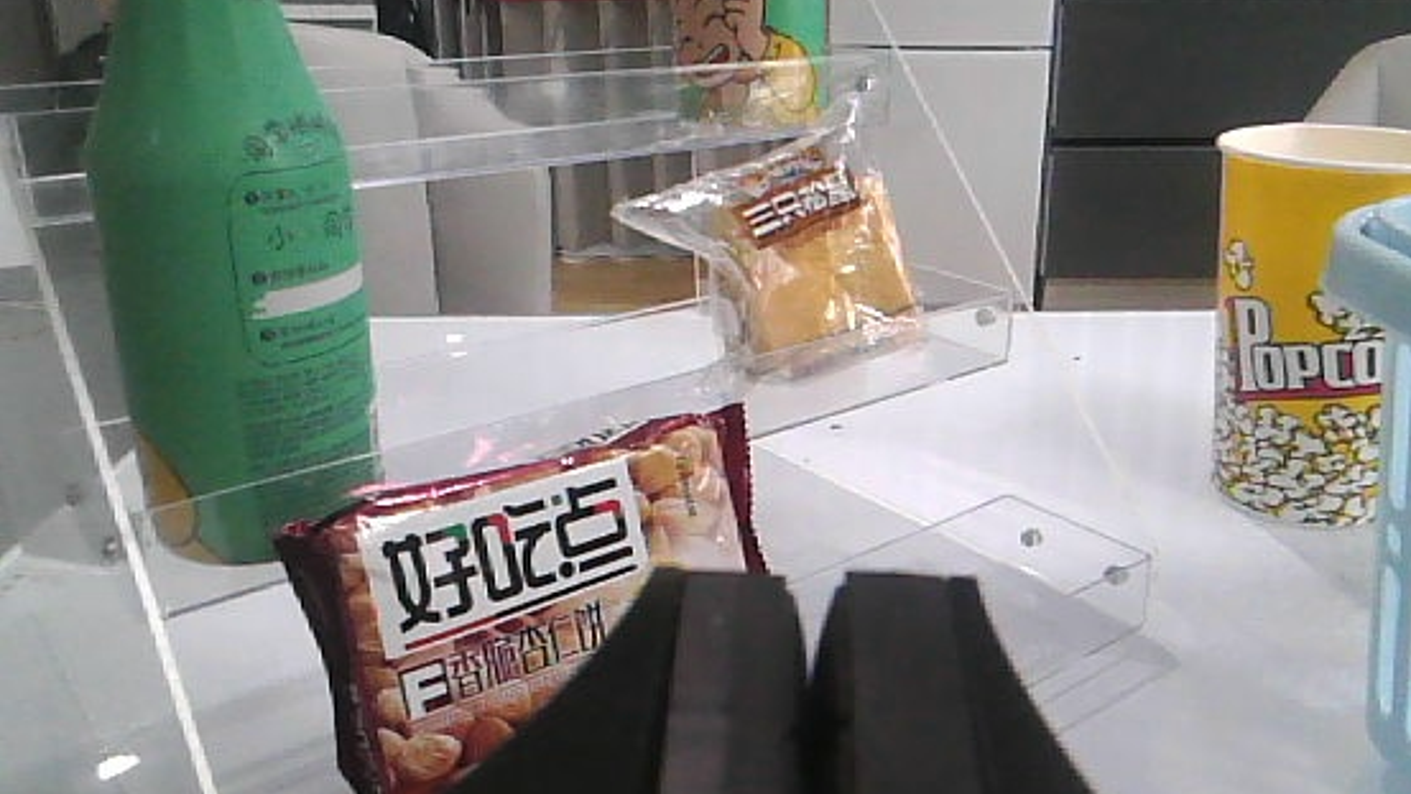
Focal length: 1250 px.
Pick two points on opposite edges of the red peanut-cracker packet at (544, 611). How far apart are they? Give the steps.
Physical span ≈ 13.3 cm
Opposite edges: (328, 672), (758, 551)
Span in the image = √((758 - 328)² + (672 - 551)²) = 447 px
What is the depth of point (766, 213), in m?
0.460
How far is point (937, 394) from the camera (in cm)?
77.9
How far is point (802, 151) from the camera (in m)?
0.485
